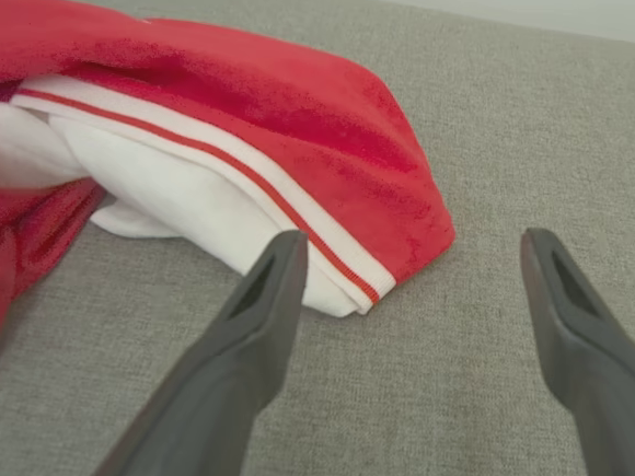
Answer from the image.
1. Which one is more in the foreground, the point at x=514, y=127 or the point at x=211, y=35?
the point at x=211, y=35
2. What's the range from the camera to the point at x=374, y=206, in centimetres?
19.5 centimetres
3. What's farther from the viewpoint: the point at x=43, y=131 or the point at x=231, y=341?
the point at x=43, y=131
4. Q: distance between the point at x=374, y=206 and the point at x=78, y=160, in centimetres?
10.0 centimetres
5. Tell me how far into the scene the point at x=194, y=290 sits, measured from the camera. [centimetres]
20.0 centimetres
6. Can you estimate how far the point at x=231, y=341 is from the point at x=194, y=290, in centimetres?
11.9 centimetres
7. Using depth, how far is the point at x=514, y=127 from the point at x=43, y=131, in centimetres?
20.3 centimetres
